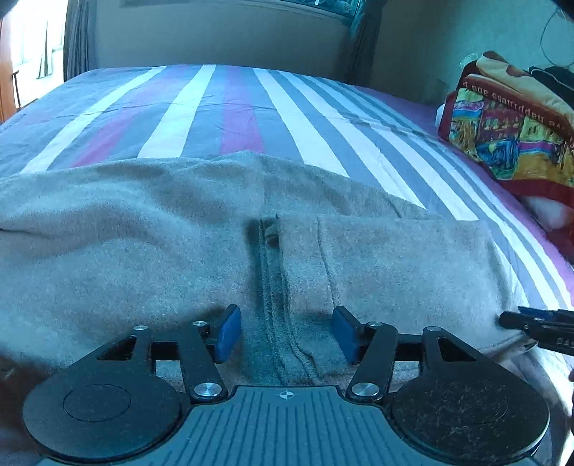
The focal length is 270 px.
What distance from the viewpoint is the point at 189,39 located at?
121.9 centimetres

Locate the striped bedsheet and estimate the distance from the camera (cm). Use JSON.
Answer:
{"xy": [233, 107], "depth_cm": 47.2}

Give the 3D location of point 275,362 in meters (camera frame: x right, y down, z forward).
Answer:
(-0.008, 0.064, 0.141)

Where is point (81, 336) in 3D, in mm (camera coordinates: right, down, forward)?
(-126, 54, 121)

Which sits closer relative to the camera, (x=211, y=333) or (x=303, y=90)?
(x=211, y=333)

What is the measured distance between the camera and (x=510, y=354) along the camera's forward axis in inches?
7.00

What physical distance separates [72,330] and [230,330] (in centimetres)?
10.9

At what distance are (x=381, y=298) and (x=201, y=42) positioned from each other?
1.814 m

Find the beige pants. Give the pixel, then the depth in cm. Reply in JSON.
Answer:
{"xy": [150, 244], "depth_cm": 17.3}

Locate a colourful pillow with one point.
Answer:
(513,143)

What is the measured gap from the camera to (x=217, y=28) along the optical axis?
122.4 cm

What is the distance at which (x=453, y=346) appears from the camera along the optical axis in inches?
3.09

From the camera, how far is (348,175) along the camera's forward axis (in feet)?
1.120

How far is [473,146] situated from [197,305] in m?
0.893

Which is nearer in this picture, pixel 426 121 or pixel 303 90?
pixel 303 90

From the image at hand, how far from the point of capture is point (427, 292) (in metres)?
0.198

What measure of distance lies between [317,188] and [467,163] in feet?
1.915

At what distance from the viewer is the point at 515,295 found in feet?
0.789

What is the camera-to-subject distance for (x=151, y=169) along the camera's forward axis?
228mm
